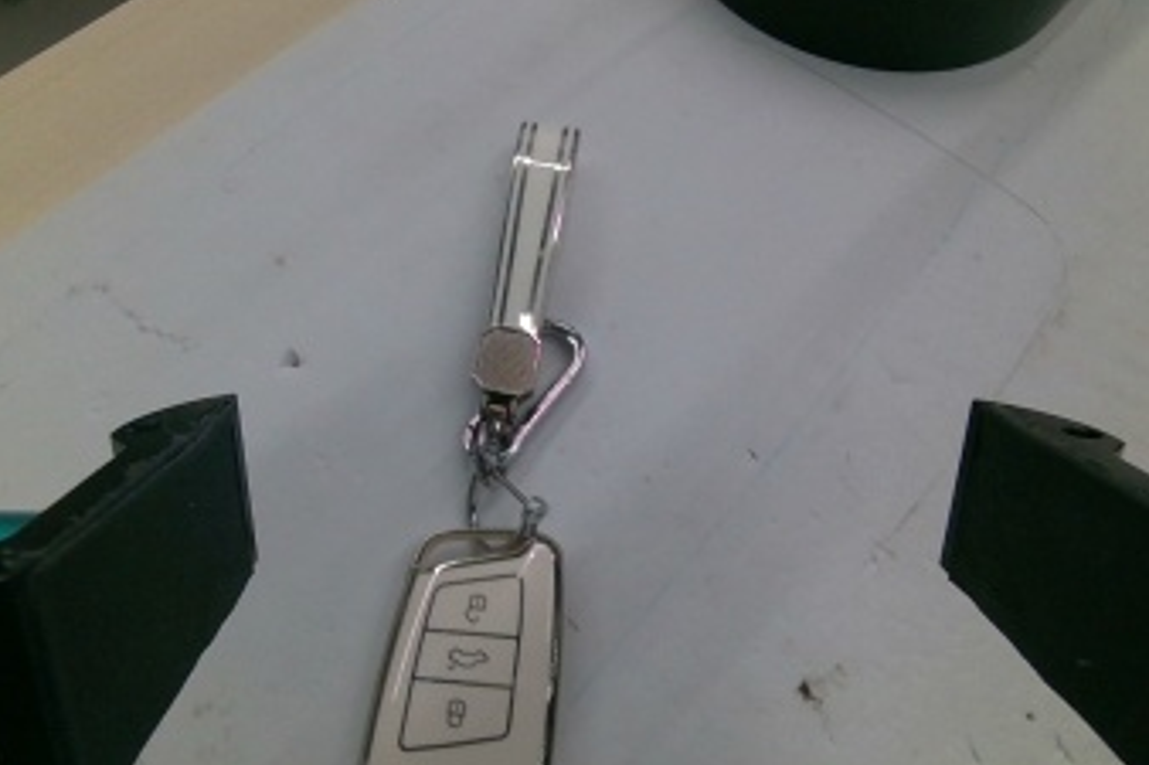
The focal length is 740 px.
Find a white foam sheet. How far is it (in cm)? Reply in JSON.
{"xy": [810, 270], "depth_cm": 21.9}
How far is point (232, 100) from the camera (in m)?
0.241
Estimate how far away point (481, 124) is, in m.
0.239
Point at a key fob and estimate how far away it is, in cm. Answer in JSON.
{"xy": [460, 739], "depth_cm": 15.2}
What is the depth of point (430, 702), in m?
0.156
